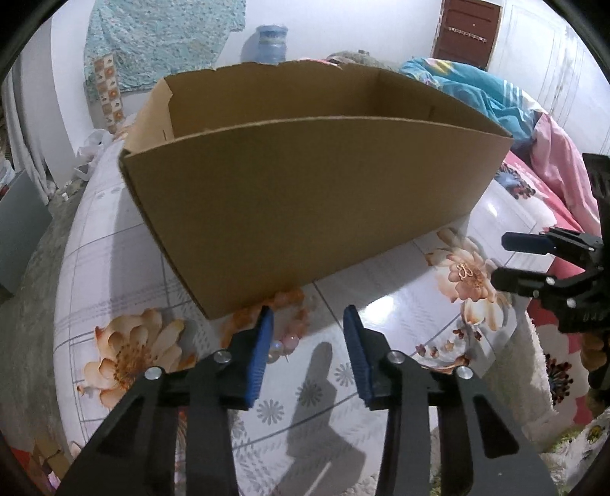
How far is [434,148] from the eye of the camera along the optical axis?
0.311ft

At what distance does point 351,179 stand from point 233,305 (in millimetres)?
94

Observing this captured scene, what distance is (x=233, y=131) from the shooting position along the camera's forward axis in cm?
5.5

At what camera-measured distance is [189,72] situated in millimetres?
161

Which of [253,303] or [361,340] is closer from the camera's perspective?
[361,340]

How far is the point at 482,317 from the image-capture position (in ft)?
0.483

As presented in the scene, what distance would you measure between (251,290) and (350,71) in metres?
0.303

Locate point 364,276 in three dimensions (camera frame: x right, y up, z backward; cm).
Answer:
(4.2, -1.4, -16.4)

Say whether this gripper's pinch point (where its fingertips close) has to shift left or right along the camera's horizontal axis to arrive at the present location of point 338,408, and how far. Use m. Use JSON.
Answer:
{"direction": "right", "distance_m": 0.018}

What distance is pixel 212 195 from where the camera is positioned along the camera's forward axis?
0.225ft

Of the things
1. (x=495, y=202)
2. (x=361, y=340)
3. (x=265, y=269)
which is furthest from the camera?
(x=495, y=202)

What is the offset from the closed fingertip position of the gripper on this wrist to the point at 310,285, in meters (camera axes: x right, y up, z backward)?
(0.003, 0.016, -0.025)

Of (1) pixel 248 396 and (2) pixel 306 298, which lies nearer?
(1) pixel 248 396

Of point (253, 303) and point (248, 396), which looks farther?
point (253, 303)

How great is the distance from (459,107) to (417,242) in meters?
0.173

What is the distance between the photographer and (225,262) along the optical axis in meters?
0.098

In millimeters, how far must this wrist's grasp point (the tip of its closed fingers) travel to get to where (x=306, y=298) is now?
21

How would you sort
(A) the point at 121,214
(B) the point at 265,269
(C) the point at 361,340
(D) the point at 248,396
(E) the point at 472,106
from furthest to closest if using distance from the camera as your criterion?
(E) the point at 472,106 > (A) the point at 121,214 > (B) the point at 265,269 > (C) the point at 361,340 > (D) the point at 248,396

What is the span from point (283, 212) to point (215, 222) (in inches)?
1.05

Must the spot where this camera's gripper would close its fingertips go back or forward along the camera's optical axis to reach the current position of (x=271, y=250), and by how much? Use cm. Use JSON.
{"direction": "back", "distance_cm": 2.4}

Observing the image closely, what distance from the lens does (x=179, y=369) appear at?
0.112m

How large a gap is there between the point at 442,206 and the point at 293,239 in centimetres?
13.3

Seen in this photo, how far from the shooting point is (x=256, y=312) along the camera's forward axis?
5.35 inches

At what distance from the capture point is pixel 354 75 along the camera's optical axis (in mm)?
244

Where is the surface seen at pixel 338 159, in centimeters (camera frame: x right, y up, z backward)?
(1.2, 3.5, -7.9)

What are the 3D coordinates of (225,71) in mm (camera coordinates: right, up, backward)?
(-84, 196, -179)

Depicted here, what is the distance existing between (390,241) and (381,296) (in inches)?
1.68
